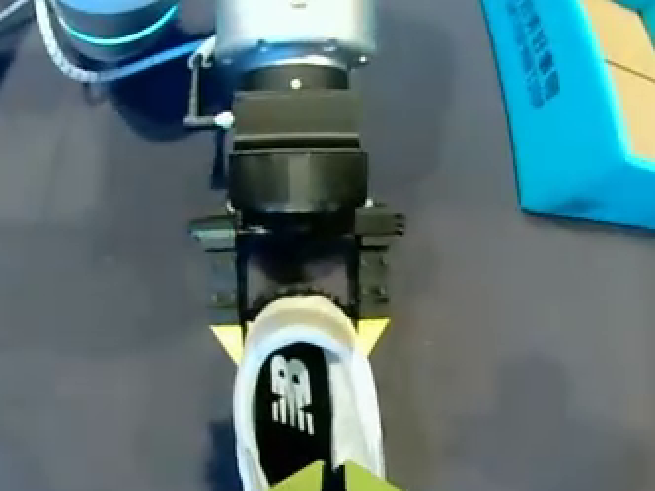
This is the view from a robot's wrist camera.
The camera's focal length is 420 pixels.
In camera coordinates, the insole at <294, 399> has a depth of twenty-six centimetres.
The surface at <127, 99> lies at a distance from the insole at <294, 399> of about thirty-one centimetres.
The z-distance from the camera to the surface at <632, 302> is thirty-four centimetres.
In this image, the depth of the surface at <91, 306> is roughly thirty-one centimetres.
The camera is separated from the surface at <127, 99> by thirty-five centimetres.
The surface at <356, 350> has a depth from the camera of twenty-three centimetres.
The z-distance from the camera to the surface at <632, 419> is thirty-two centimetres.
